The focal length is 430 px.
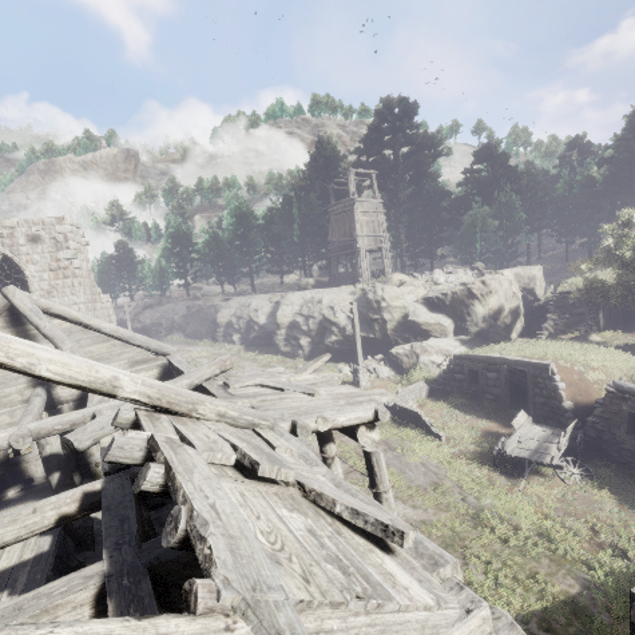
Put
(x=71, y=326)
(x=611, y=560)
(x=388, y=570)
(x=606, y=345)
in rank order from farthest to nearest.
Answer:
(x=606, y=345), (x=71, y=326), (x=611, y=560), (x=388, y=570)

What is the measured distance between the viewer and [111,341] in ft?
47.3

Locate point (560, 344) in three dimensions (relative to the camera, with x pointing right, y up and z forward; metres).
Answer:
(11.35, -1.28, 19.99)

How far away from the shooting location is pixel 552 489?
43.9ft

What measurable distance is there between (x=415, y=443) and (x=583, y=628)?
858 centimetres

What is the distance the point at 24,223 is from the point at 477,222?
3477 cm

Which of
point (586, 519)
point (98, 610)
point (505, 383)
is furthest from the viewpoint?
point (505, 383)

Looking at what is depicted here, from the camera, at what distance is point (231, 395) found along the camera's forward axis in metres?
9.73

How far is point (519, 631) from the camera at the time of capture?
336cm

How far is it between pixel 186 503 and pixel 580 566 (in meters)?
11.3

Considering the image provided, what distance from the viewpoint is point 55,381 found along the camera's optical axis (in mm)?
5672

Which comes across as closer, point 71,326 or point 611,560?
point 611,560

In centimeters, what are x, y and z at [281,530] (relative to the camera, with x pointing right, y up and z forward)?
(-30, -176, 347)

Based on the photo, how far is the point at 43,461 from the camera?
11547 millimetres

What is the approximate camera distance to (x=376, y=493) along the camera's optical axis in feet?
29.4

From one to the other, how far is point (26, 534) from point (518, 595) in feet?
31.3

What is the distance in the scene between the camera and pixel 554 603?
933 centimetres

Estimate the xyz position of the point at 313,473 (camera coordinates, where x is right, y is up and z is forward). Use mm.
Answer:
(-55, -2078, 5586)

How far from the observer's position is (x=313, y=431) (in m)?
8.10

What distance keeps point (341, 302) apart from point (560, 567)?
21793 mm

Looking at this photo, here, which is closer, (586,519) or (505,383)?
(586,519)

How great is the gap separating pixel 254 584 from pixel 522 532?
37.4 feet

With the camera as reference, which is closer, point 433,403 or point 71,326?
point 71,326
